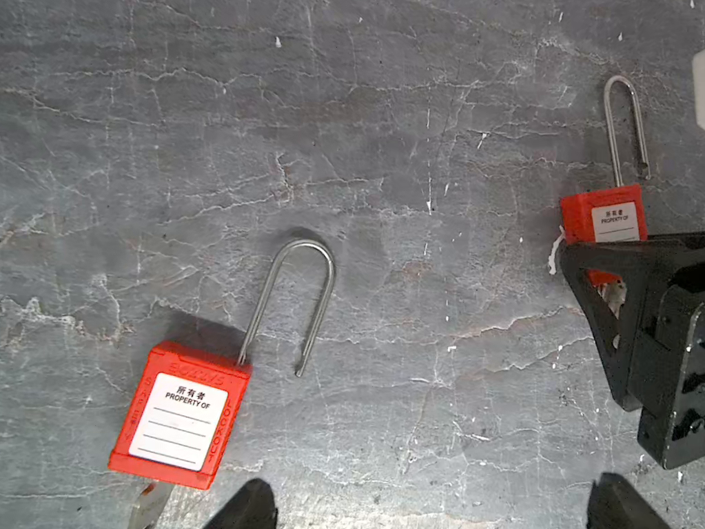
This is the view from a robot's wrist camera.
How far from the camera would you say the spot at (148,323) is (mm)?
218 mm
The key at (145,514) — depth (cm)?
20.7 cm
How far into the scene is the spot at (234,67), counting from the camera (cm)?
21.9 cm
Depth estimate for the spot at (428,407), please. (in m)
0.232 m
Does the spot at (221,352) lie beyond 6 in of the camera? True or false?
true
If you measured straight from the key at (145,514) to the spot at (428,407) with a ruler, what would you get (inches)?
4.9 in
